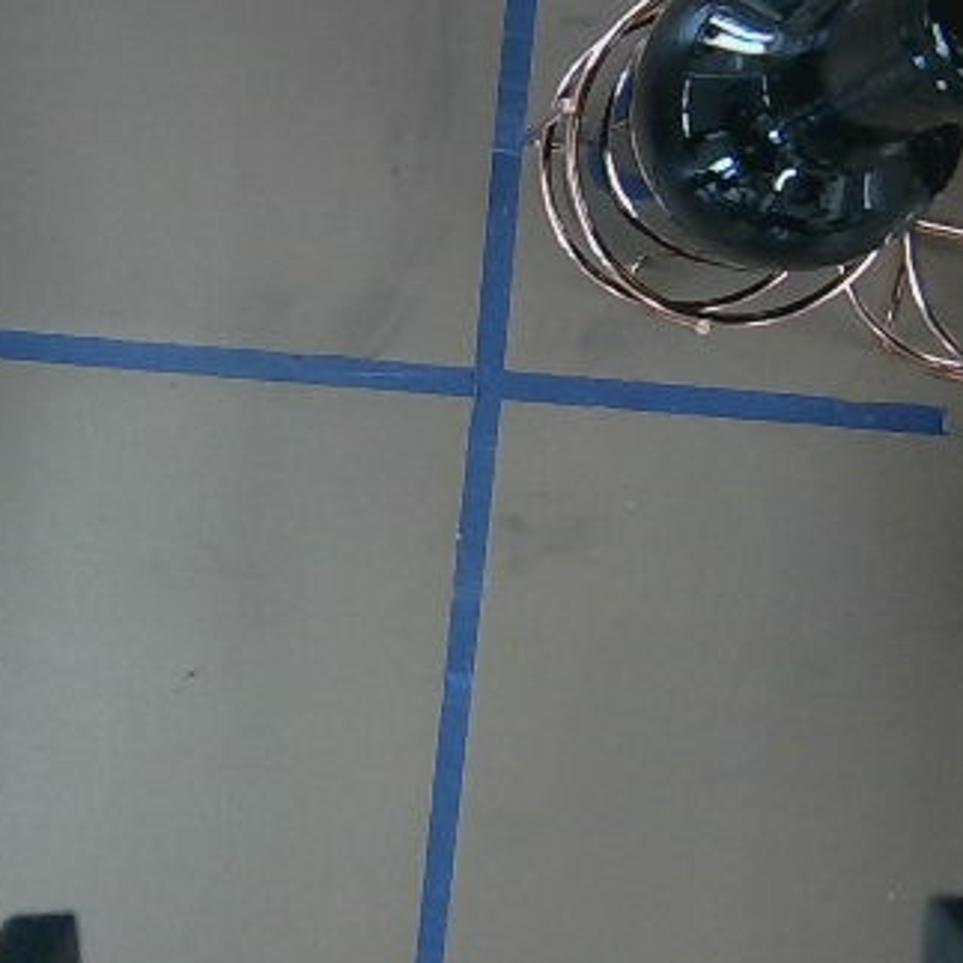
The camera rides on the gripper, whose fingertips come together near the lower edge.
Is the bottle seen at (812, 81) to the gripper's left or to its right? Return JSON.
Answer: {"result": "right"}
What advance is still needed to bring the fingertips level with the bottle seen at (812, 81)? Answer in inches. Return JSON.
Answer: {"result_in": 4.2}
